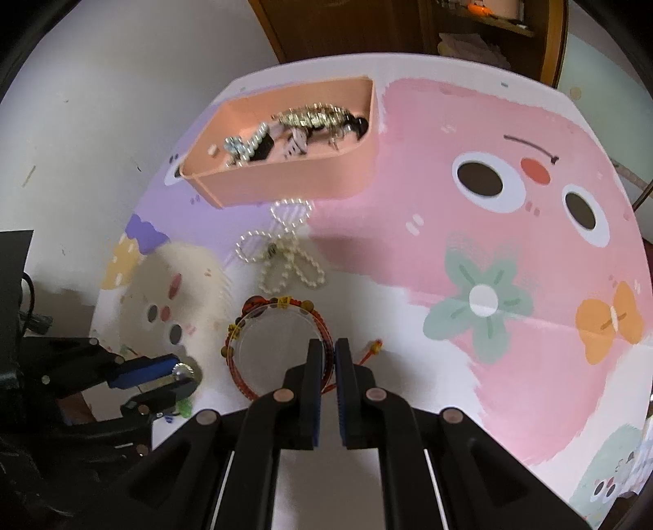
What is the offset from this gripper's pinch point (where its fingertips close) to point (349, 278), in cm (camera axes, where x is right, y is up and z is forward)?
(1.3, 3.8, 3.1)

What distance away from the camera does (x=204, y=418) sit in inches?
2.51

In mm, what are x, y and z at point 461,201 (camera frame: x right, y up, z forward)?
(100, 59, 159)

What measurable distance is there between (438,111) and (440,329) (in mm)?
224

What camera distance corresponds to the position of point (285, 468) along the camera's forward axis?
126 mm

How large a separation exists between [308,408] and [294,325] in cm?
7.6

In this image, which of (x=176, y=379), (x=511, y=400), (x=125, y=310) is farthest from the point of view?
(x=125, y=310)

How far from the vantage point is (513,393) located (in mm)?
108

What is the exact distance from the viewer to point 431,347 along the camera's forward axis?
0.133 metres

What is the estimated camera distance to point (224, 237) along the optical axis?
0.201 meters

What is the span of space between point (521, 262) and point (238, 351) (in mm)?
191

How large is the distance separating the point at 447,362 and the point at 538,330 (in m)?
0.069

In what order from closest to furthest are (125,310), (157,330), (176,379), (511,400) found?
1. (511,400)
2. (176,379)
3. (157,330)
4. (125,310)

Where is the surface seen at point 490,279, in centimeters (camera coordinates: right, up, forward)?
(10.5, 0.1, 13.6)

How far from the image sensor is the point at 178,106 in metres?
0.643

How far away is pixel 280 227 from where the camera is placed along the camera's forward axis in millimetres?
188

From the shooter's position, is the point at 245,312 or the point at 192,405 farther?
the point at 192,405

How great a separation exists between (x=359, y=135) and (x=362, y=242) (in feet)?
0.366

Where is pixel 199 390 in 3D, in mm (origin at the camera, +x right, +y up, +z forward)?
(-97, -83, 158)

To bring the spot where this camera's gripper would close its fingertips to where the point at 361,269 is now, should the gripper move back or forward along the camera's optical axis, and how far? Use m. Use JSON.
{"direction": "forward", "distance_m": 0.031}

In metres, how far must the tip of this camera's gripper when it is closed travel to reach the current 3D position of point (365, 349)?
0.025

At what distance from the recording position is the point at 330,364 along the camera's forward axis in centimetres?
12.1

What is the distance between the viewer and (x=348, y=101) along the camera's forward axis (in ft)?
0.676

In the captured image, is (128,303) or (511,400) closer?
(511,400)

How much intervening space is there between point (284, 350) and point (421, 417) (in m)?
0.094

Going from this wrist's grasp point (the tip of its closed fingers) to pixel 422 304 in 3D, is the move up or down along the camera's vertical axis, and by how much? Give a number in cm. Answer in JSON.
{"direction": "up", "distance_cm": 2.2}

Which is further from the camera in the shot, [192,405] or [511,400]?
[192,405]
